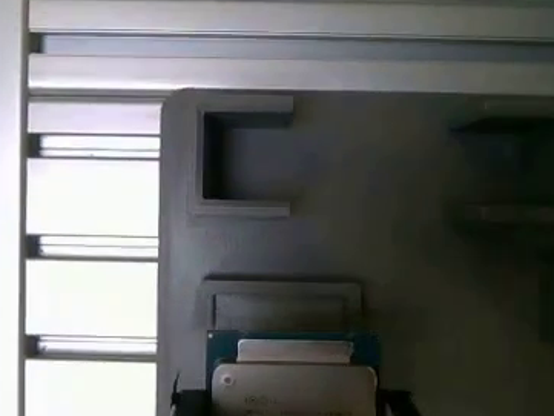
Given pixel (250, 234) and pixel (201, 402), the farther one from the lens is pixel (250, 234).
Pixel (215, 178) lies at roughly 22.0cm from the camera.
The estimated depth of pixel (482, 356) from the camera is 23.2cm.
Pixel (536, 94) has a depth from the camera of 23.8cm.
Seen from the camera, pixel (395, 224) lies at a depth of 23.0cm.
Pixel (151, 16) lies at roughly 23.4cm from the camera.
